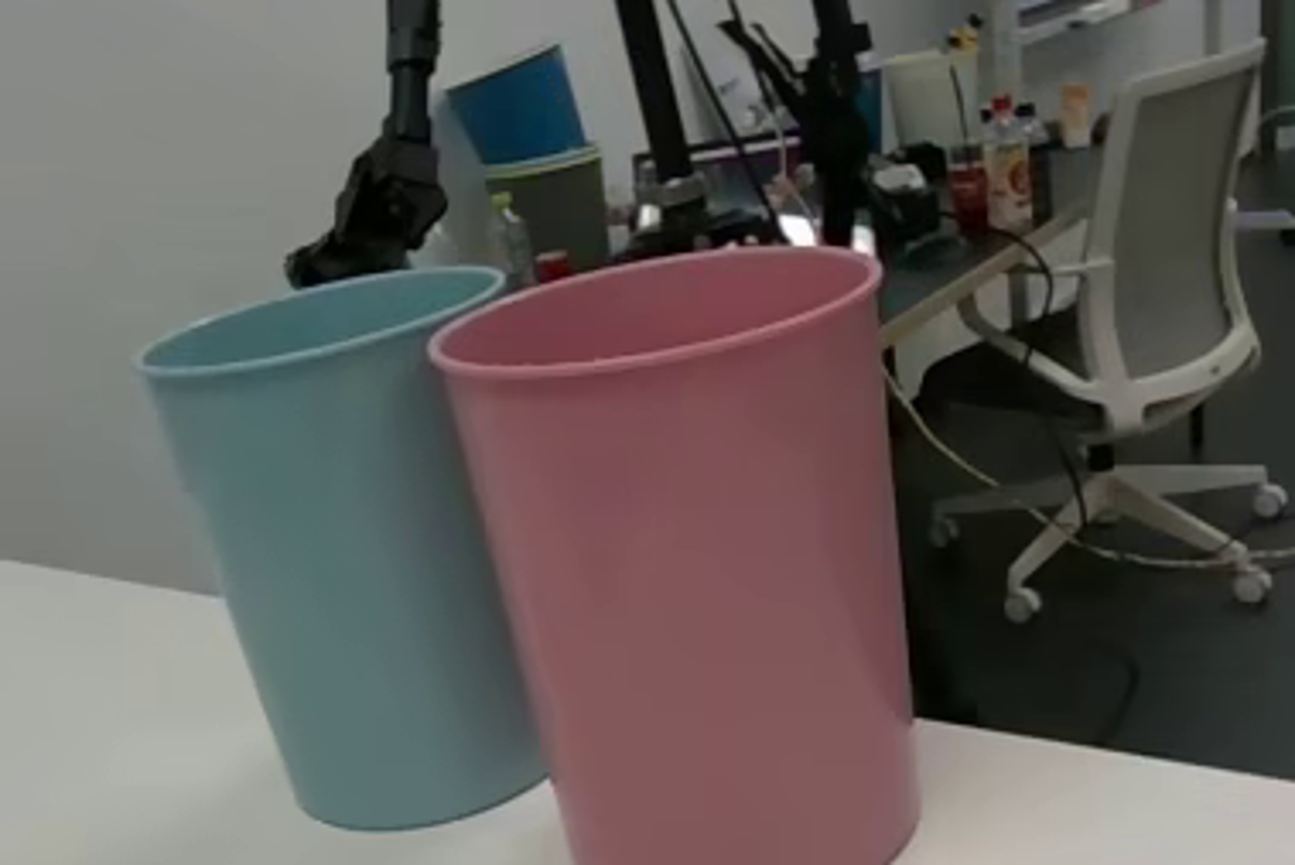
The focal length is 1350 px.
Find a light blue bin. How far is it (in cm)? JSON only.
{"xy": [333, 490], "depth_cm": 53.9}
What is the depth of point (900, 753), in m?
0.518
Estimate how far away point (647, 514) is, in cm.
43.6
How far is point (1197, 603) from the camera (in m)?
2.467
